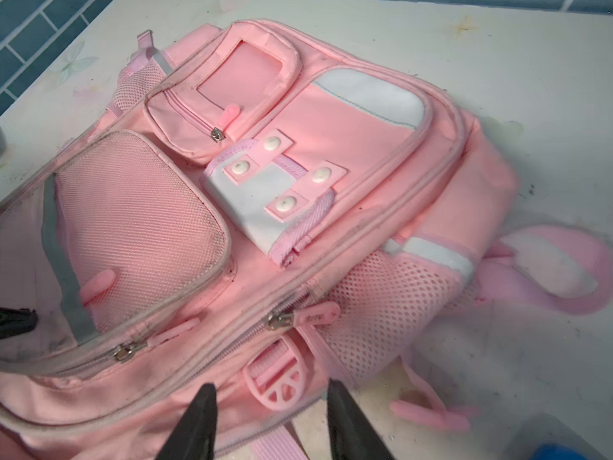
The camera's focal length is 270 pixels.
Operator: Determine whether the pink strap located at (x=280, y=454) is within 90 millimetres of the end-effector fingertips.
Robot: no
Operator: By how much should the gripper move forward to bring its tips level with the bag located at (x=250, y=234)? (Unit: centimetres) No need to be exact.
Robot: 10 centimetres
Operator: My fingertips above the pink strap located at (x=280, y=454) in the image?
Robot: yes
